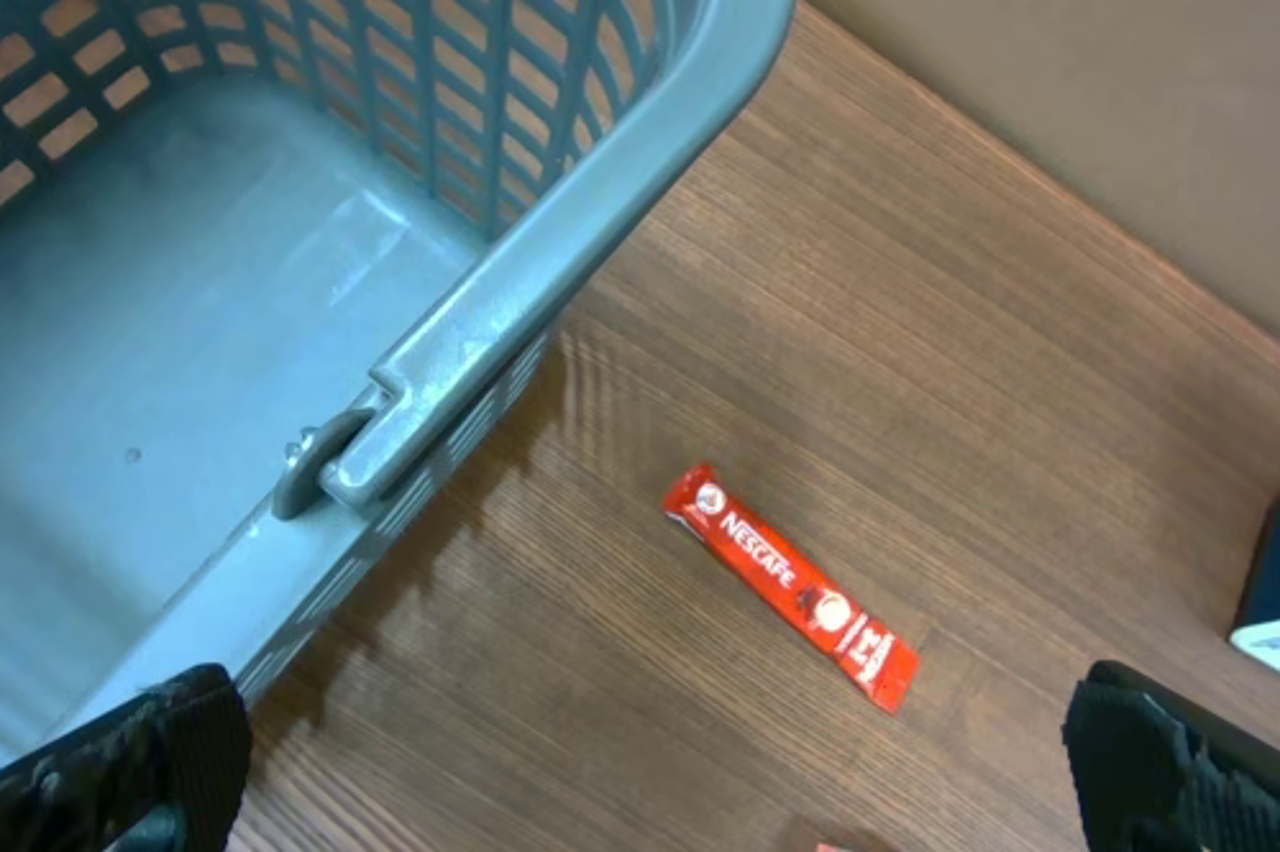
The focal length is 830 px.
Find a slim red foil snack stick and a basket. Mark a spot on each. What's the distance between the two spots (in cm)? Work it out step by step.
Slim red foil snack stick: at (874, 656), depth ~ 41.7 cm
Basket: at (247, 182), depth ~ 40.4 cm
Offset in the image plane ~ 38.9 cm
Depth offset = 41.7 - 40.4 = 1.3 cm
Distance = sqrt(offset in the image plane**2 + depth offset**2) = sqrt(38.9**2 + 1.3**2) = 38.9 cm
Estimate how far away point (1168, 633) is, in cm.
45.3
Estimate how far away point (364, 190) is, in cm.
41.4
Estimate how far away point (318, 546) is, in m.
0.136
